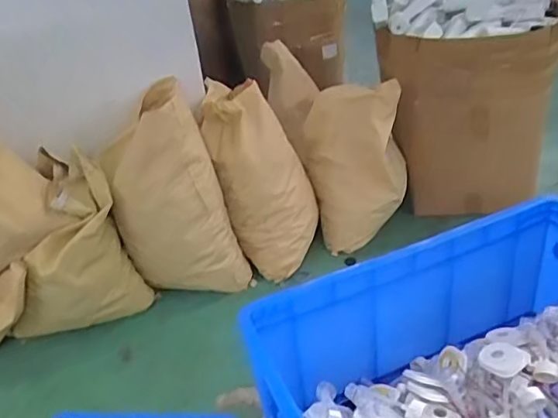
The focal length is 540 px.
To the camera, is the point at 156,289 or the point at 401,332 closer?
the point at 401,332

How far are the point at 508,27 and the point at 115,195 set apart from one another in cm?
117.5

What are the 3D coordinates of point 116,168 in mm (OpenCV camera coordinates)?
(-469, -117, 1569)

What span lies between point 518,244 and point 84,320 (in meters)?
1.328

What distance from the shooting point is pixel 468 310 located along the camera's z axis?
83.3 cm

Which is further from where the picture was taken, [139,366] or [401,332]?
[139,366]

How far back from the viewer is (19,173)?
1.559 metres

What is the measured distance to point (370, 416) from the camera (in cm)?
62.4

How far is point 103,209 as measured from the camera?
1575mm

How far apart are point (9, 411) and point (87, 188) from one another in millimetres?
702

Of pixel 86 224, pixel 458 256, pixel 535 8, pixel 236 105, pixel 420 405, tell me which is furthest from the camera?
pixel 236 105

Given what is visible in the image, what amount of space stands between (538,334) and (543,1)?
3.534ft

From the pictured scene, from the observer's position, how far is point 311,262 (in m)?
1.765

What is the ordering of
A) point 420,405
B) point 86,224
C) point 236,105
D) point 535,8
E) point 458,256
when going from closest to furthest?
point 420,405, point 458,256, point 535,8, point 86,224, point 236,105

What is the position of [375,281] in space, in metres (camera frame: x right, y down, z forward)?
(0.131, 0.098, 0.737)

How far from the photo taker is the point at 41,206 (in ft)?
5.140

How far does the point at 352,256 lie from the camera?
180.6cm

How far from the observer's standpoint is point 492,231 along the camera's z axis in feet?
2.555

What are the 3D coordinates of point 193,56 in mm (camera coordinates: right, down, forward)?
(-309, -549, 1960)

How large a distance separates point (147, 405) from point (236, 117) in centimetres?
94.4

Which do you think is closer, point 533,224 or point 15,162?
point 533,224

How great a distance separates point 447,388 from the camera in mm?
664

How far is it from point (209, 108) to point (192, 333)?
0.708 meters
